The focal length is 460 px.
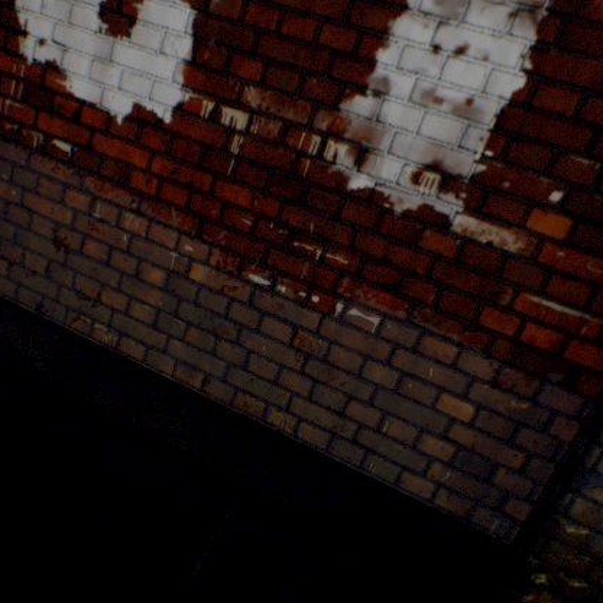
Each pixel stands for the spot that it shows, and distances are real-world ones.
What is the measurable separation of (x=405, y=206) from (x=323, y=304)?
0.49 m

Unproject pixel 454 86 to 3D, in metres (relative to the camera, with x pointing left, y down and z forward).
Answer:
(-0.53, -0.74, 1.72)

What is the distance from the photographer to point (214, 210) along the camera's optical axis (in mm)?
1989

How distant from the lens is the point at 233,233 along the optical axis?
1976mm

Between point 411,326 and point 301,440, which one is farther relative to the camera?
point 301,440

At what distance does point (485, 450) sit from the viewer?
5.83ft

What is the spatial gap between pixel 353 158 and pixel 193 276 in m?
0.83

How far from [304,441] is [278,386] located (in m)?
0.27

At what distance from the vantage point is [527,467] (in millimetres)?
1744

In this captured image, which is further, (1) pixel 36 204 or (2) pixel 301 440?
(1) pixel 36 204

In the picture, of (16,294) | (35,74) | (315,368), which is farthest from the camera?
(16,294)

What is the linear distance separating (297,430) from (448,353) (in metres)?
0.71

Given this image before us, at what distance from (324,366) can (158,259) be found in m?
0.88

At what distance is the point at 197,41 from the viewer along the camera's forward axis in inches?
76.8

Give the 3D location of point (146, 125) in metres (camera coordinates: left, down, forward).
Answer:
(0.67, -0.74, 2.04)

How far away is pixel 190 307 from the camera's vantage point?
2.06m

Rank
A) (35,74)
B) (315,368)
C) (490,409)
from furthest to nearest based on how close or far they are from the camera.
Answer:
(35,74), (315,368), (490,409)

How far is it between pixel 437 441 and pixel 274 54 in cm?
164

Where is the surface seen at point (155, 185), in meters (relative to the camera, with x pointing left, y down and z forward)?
(0.64, -0.49, 2.05)

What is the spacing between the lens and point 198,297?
2042mm

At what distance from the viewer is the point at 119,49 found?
204cm

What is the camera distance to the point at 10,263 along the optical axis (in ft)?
7.54
